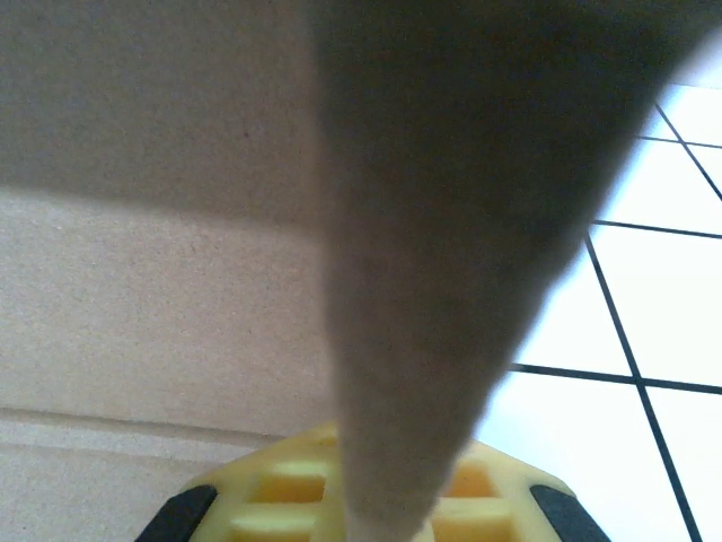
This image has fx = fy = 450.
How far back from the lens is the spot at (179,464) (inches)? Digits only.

5.8

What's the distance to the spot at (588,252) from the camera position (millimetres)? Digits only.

232

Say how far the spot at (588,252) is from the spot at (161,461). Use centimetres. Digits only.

21.7

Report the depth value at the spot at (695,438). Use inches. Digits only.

6.6

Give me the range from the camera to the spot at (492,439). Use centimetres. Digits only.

16.1

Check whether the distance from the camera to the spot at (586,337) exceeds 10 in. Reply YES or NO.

NO

